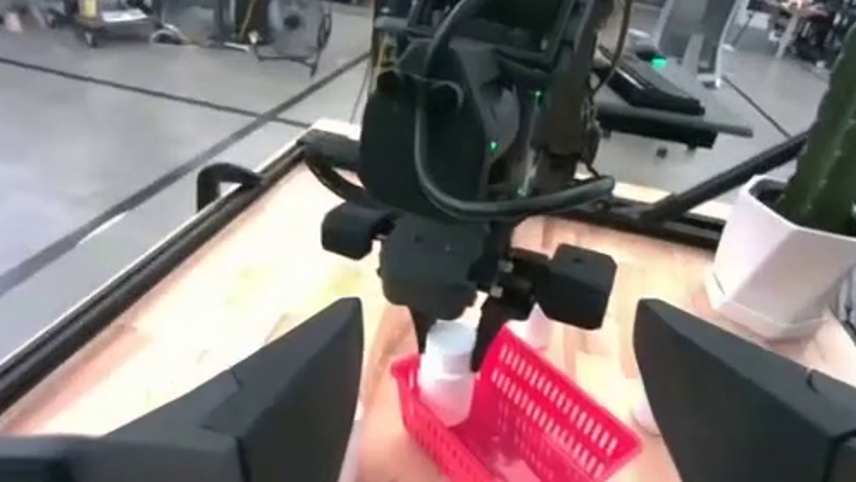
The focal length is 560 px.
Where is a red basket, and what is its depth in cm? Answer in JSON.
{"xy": [539, 444], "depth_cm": 37.5}
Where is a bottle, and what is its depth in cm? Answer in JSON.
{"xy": [443, 377], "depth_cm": 36.5}
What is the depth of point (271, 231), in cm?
56.4
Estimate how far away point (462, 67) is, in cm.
20.3
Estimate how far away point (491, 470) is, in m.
0.37
